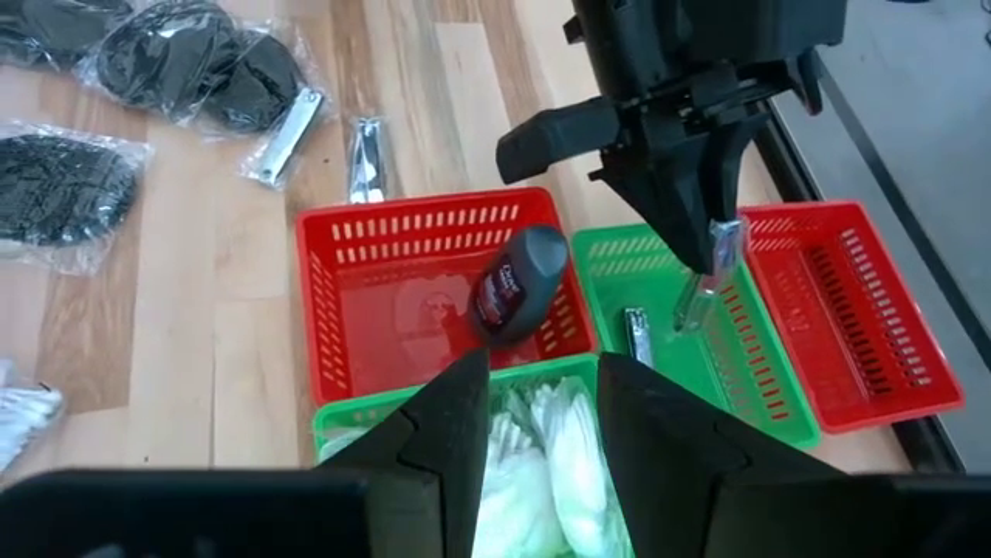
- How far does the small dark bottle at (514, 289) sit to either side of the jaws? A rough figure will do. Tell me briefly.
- 2 mm left, roughly.
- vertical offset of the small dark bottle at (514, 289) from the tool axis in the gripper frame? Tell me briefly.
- It's 36 mm down in the gripper's frame.
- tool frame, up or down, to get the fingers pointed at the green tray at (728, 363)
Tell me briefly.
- You'd move down.
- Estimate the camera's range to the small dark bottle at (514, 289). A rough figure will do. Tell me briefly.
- Around 251 mm.
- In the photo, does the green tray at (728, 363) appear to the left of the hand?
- no
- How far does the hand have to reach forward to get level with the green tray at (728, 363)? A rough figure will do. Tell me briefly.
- About 201 mm.
